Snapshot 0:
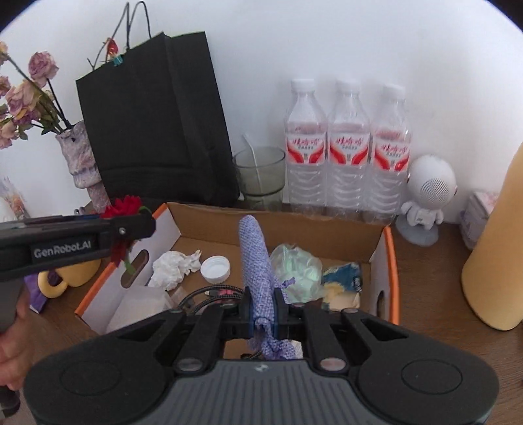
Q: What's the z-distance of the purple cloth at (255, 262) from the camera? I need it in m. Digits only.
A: 0.134
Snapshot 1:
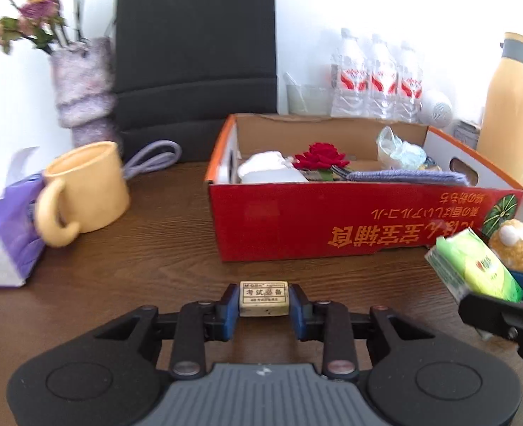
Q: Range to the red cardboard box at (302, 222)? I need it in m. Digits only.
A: 0.190
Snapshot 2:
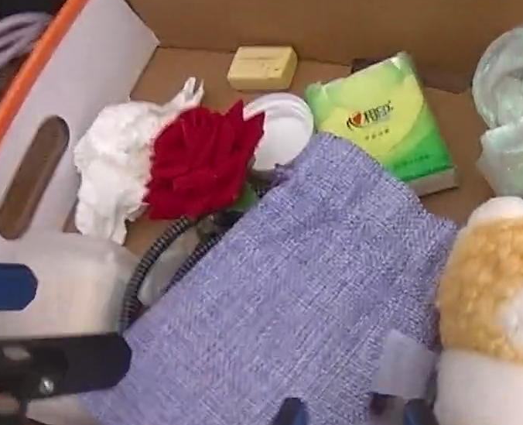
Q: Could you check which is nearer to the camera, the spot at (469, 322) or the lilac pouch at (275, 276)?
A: spot at (469, 322)
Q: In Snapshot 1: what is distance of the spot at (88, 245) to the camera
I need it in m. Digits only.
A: 0.235
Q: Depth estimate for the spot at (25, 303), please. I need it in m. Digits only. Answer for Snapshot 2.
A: 0.225
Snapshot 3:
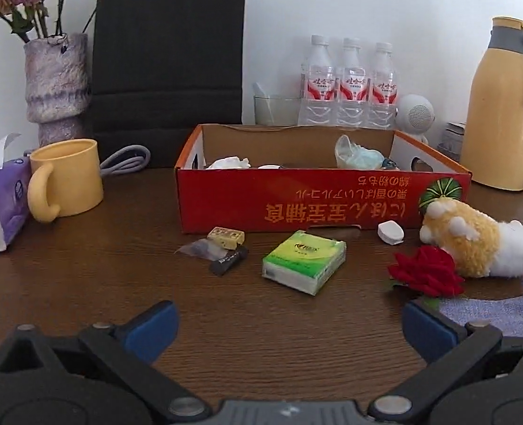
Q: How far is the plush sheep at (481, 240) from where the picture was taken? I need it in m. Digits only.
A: 0.265
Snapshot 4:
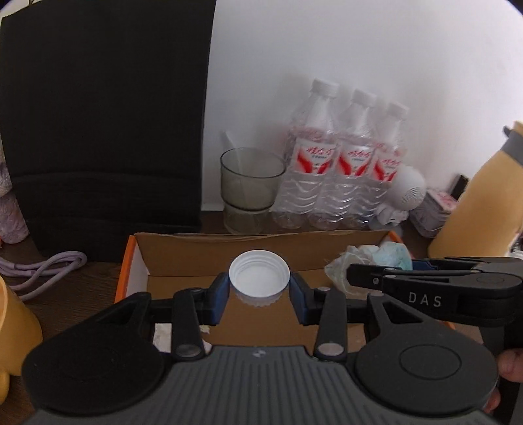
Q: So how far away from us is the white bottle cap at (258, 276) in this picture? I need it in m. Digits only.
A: 0.140
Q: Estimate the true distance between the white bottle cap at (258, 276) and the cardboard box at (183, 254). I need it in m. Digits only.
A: 0.149
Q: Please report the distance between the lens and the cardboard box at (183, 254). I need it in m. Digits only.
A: 0.263
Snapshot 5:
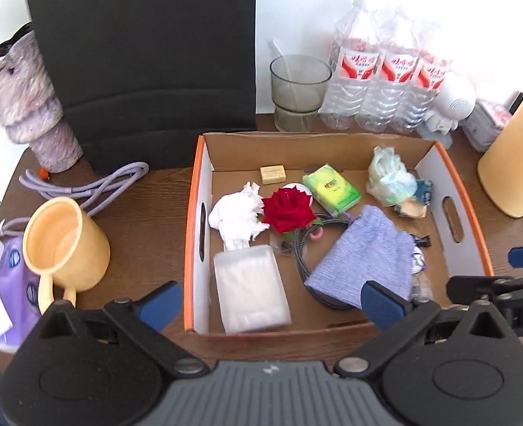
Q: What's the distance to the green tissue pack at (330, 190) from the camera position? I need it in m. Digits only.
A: 0.348
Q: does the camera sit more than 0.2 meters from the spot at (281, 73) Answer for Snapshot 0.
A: Yes
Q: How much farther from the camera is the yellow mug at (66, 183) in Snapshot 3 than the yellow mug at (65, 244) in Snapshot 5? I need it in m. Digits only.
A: 0.077
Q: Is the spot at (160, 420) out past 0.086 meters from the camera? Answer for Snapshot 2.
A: Yes
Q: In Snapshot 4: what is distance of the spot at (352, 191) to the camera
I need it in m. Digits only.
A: 0.355
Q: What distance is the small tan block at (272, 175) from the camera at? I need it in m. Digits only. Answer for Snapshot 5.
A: 0.373
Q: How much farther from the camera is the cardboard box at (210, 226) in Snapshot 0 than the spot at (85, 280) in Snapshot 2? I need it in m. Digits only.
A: 0.127
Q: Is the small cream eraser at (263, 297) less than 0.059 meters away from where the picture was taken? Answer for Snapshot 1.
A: No
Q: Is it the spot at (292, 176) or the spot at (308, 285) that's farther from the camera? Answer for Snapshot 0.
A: spot at (292, 176)
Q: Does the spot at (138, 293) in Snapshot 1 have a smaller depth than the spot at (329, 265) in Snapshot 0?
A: Yes
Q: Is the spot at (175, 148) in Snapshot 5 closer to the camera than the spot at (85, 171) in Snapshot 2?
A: No
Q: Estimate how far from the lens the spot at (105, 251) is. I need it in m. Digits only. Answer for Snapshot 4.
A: 0.269
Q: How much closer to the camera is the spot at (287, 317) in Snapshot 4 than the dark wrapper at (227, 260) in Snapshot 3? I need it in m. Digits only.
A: 0.046
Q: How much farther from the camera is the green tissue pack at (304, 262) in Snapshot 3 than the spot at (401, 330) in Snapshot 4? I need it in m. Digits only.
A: 0.223
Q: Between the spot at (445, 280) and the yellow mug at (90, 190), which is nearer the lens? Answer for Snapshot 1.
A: spot at (445, 280)
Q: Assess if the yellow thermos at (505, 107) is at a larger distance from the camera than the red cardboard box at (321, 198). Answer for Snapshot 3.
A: Yes
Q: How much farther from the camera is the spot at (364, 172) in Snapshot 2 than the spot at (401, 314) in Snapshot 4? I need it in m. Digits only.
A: 0.137
